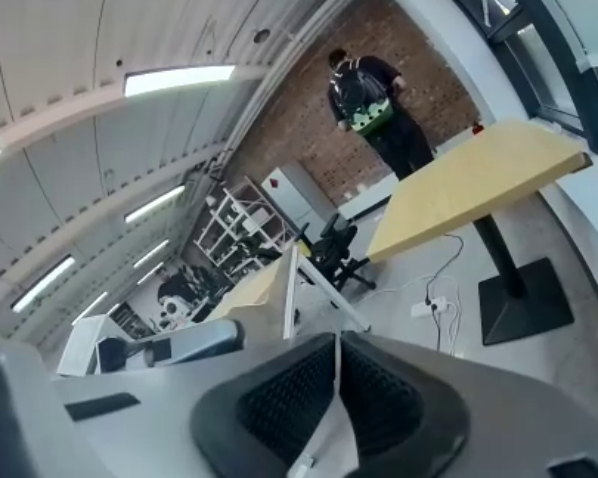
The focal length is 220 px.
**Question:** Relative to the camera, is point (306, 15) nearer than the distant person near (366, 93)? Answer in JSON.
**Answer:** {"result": false}

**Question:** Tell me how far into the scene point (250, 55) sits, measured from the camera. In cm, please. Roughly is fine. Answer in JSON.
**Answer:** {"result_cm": 257}

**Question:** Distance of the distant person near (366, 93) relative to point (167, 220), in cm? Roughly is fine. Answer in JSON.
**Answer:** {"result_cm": 587}

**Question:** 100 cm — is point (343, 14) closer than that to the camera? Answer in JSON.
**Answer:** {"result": false}

